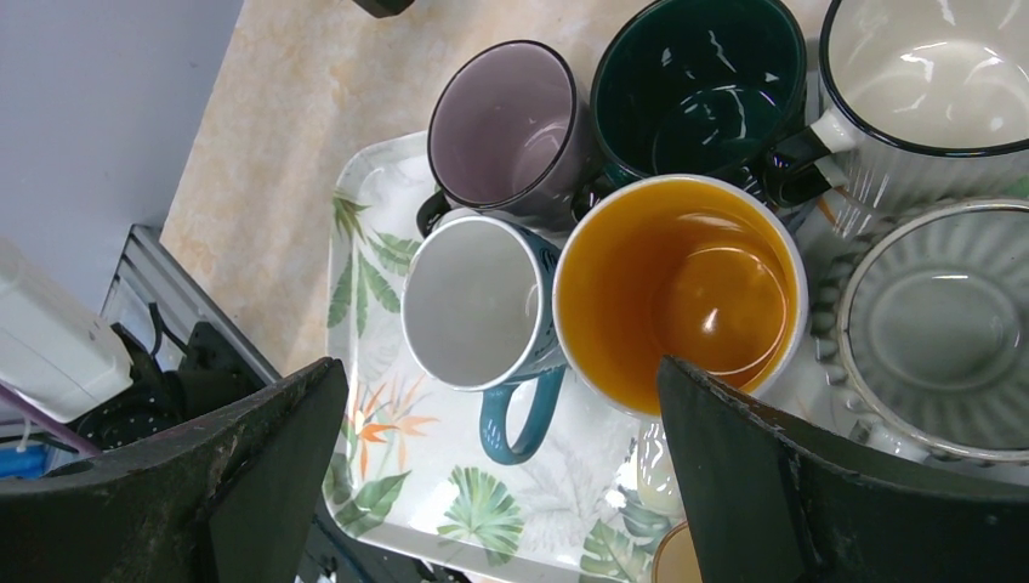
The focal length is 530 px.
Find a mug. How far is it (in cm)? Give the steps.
Position in the image: (477, 312)
Opposite edges: (476, 215), (489, 456)
Span in the image = √((489 − 476)² + (456 − 215)²) = 241 px
Physical span ≈ 11.5 cm
Distance = focal length × physical span ÷ span in the image = 530 × 11.5 ÷ 241 = 25.3 cm
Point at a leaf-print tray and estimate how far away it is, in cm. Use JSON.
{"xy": [538, 521], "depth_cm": 33.4}
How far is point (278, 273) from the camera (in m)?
0.498
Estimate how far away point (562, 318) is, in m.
0.201
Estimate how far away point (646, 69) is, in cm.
25.6
